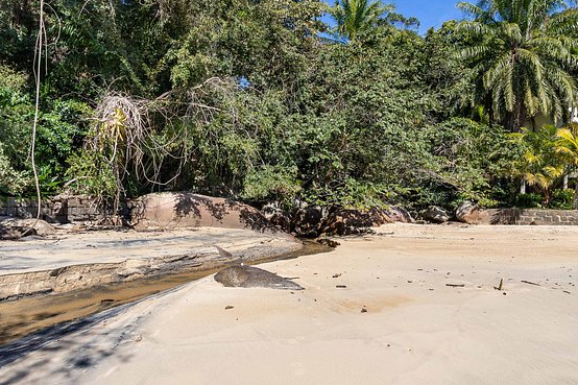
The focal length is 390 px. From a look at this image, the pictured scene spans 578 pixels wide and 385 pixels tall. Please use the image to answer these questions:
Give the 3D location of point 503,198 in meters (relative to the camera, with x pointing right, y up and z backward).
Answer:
(9.48, -0.29, -18.19)

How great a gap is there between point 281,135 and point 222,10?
15.0 feet

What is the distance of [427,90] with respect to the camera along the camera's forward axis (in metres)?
17.6

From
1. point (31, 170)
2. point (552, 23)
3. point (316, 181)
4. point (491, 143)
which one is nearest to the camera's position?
point (31, 170)

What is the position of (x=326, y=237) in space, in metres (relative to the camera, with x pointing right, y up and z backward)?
(1.14, -1.41, -12.45)

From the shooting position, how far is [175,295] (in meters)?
4.35

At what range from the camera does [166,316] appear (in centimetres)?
355

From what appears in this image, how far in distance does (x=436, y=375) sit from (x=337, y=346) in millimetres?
694

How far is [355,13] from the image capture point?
25102 millimetres

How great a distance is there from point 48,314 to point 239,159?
318 inches

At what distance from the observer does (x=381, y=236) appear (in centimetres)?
1230

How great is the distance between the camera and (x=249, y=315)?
11.9ft

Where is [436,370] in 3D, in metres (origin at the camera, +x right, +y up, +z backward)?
(0.95, -1.16, -2.61)

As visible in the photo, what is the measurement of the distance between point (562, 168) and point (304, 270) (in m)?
14.4

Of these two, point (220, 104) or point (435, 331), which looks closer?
point (435, 331)

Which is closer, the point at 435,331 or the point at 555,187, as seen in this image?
the point at 435,331

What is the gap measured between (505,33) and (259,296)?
21.7m

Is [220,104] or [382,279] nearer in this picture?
[382,279]

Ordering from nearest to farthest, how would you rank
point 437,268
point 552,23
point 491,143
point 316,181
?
point 437,268
point 316,181
point 491,143
point 552,23

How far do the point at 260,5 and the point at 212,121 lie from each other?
4992mm

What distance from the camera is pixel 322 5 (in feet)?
50.9

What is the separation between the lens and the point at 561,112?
70.3 ft

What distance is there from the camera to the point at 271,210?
13.4 m
